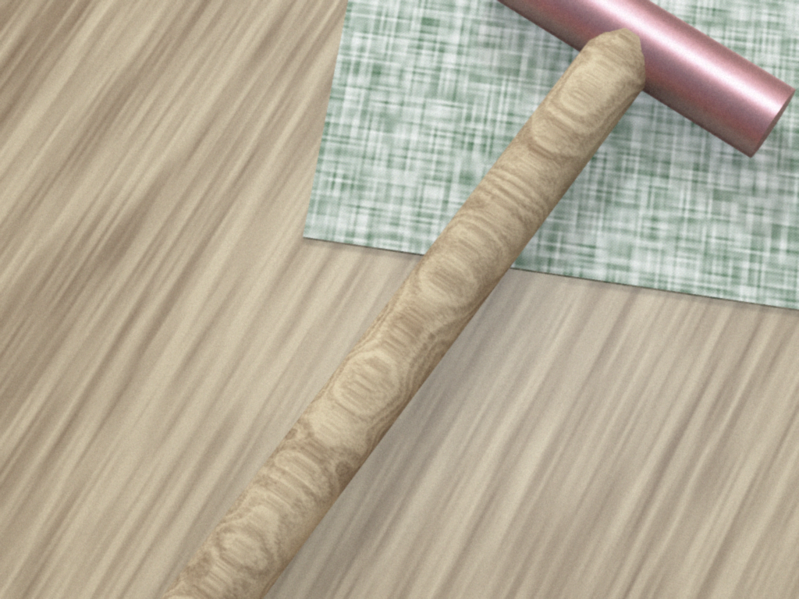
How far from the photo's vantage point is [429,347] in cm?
49.5

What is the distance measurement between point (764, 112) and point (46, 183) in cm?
24.1

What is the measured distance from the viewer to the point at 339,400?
48.6 cm

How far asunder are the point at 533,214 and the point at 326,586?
0.135 metres

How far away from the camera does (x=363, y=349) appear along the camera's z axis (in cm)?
49.4

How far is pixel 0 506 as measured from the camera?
19.76 inches

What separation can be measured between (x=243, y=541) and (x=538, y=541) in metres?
0.094

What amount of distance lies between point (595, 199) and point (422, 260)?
0.227 feet

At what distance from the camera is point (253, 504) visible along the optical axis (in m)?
0.476

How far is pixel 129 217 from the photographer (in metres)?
0.536

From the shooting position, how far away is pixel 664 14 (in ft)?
1.748

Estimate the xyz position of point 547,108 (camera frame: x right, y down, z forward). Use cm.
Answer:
(4.9, -6.3, 52.2)

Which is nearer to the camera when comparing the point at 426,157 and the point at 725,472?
the point at 725,472

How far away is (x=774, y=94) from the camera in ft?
1.707

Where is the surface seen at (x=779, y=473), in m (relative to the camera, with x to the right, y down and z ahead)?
(0.121, 0.056, 0.506)

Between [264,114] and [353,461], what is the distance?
0.441ft

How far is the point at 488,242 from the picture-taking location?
0.504 meters

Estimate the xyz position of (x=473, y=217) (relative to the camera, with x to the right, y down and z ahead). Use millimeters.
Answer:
(24, -26, 508)

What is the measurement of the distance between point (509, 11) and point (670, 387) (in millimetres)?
147
